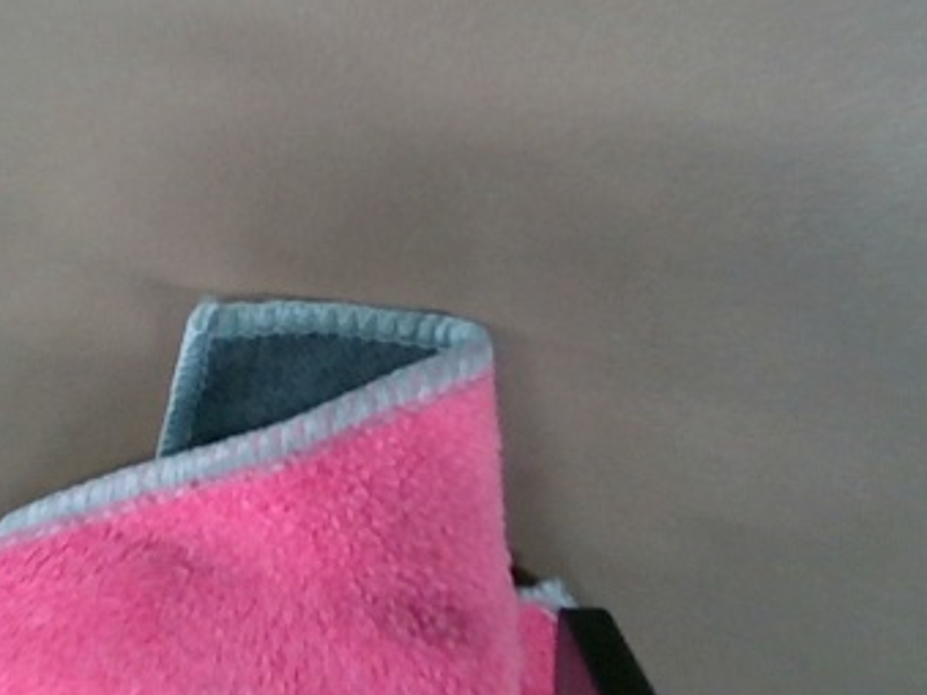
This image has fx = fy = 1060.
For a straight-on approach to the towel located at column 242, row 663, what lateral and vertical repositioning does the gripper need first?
left: 0.003 m; down: 0.017 m

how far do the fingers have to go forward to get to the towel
0.020 m

